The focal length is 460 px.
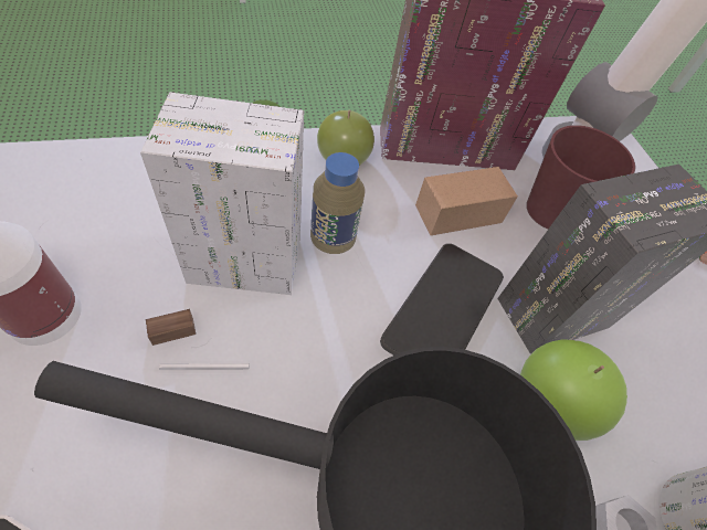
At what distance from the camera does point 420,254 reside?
0.493 meters

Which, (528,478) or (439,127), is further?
(439,127)

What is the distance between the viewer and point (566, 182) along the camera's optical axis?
0.471m

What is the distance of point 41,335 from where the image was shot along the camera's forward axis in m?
0.381

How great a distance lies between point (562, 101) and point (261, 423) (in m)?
2.346

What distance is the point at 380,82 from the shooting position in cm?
210.0

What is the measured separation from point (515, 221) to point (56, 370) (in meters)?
0.466

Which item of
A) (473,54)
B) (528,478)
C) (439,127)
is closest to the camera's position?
(528,478)

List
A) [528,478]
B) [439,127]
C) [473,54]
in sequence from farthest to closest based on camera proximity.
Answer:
1. [439,127]
2. [473,54]
3. [528,478]

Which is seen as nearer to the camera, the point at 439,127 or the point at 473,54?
the point at 473,54

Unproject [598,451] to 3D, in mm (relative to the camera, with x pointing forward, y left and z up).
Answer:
(395, -211, -160)

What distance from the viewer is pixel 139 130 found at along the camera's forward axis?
1.744m

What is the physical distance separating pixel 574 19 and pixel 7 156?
604 millimetres

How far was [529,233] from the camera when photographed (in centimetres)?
52.9

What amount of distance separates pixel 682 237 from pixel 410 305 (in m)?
0.223

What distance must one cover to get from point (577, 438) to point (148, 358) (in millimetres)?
360

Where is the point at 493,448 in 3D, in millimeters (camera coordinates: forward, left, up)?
(381, -116, -153)

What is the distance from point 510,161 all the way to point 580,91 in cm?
10.7

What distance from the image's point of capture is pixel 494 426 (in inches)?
14.90

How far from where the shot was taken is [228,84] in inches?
77.31

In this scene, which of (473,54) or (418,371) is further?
(473,54)

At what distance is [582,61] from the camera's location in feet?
7.913

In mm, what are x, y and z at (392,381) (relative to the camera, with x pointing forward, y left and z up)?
(359, -31, -91)
